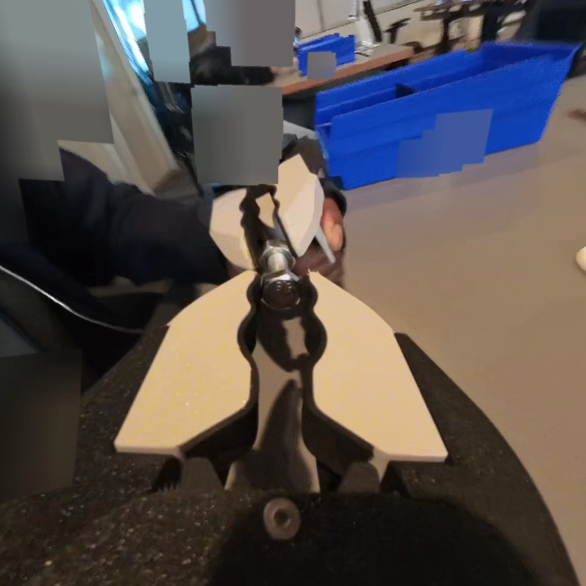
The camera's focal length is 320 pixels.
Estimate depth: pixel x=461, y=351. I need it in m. Approximately 0.227 metres.
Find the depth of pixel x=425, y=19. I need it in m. I'd say 3.798 metres.
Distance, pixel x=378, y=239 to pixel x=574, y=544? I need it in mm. ~275 millimetres
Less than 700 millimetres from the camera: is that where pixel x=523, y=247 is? yes
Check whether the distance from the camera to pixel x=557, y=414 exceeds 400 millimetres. no
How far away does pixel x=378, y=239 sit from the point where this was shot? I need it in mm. 358 millimetres.
